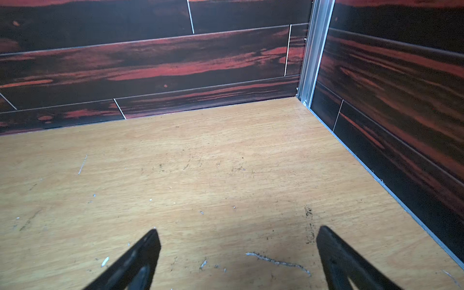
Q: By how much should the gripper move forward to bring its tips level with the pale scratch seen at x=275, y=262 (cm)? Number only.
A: 3.7
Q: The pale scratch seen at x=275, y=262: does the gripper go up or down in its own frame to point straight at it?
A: down
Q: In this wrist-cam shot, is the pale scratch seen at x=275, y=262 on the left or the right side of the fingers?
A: right
